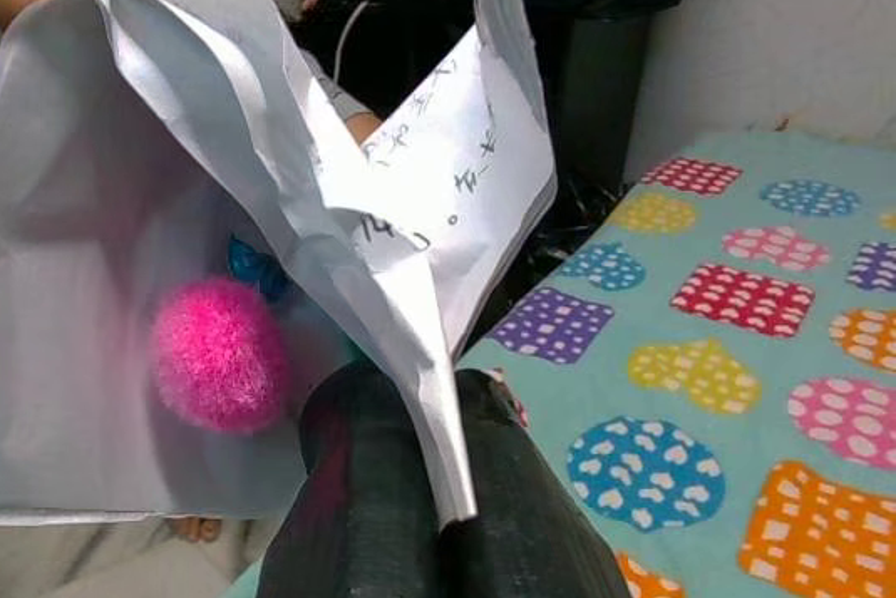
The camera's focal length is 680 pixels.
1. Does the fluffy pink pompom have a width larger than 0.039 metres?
no
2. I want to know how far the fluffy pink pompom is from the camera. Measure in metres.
about 0.097 metres
